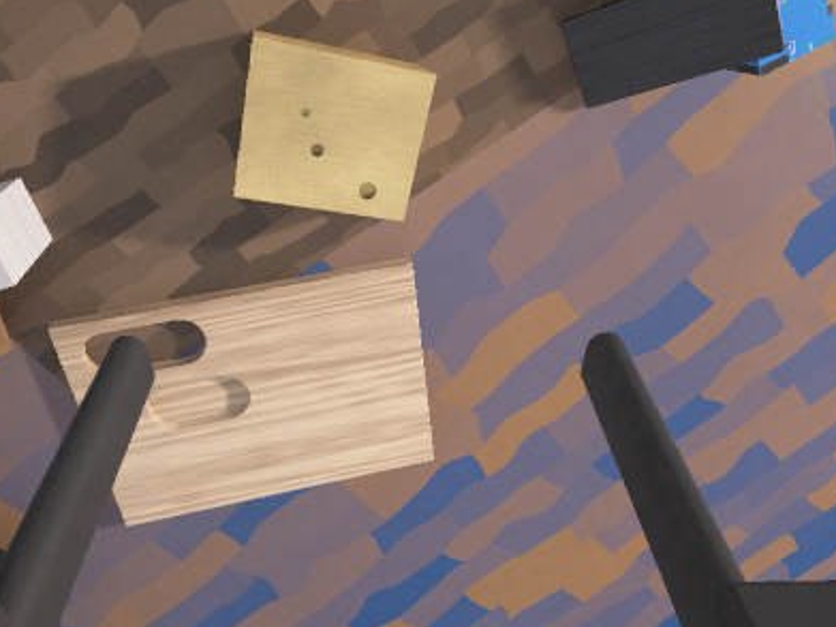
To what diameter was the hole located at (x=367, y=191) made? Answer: 9 mm
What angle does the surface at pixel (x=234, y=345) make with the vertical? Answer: 90°
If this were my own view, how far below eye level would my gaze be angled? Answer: 60°
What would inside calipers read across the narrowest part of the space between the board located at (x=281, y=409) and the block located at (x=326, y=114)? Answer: 41 mm
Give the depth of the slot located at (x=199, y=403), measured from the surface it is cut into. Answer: 7 mm
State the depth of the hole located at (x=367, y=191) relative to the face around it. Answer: 7 mm
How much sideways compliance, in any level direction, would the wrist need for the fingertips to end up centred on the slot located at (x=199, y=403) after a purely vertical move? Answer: 182 mm
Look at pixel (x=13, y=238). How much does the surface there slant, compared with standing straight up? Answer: 0°
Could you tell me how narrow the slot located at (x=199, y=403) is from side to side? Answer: 31 mm
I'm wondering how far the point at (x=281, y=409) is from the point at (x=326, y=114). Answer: 195 mm
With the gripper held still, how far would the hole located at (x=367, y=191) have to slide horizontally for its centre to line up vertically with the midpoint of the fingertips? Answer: 41 mm
